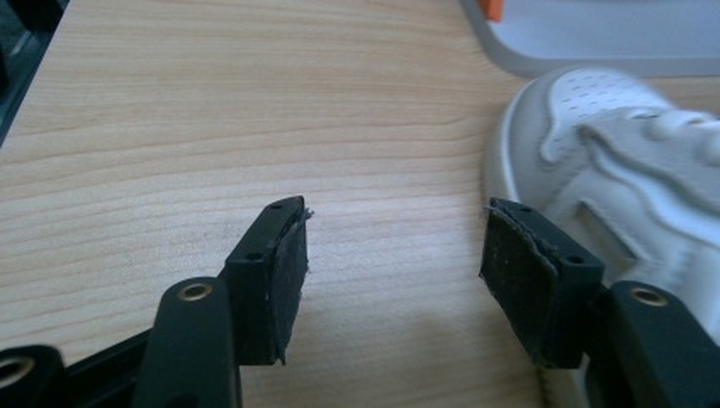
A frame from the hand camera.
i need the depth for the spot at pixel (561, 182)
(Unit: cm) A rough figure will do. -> 11 cm
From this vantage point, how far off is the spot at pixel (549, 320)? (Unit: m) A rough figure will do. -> 0.07 m
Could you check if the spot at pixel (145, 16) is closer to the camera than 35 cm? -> yes
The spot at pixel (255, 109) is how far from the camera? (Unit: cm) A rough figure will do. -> 16 cm
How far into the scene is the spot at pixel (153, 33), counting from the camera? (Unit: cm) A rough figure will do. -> 18 cm
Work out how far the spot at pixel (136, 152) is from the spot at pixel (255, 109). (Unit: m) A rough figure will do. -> 0.05 m
